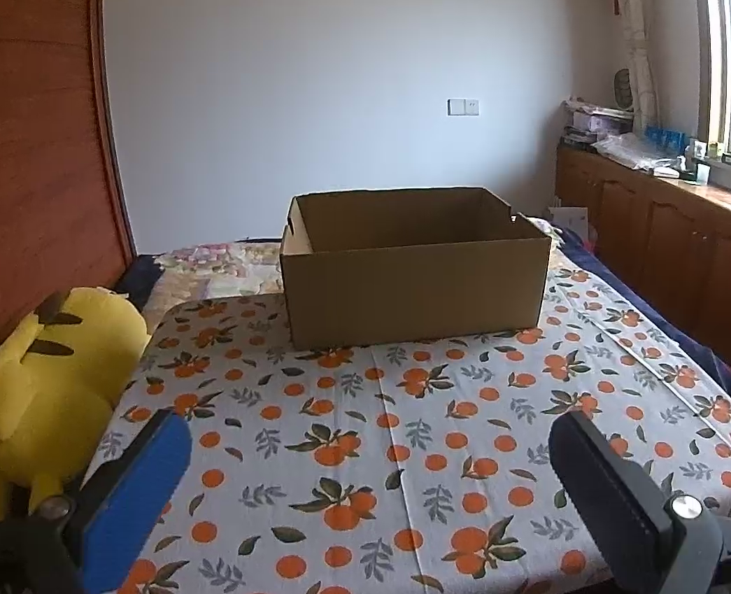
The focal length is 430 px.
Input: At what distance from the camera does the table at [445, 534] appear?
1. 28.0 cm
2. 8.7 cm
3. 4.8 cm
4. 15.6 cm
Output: 1.
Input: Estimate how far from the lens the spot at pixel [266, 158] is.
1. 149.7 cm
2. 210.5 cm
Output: 2.
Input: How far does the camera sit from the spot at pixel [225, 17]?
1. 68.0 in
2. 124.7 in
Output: 1.
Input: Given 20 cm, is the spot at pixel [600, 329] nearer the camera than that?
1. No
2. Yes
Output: 1.
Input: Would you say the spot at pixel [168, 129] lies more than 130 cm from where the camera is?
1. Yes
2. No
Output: 1.
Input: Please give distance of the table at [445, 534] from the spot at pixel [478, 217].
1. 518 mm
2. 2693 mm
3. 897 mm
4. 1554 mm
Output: 1.
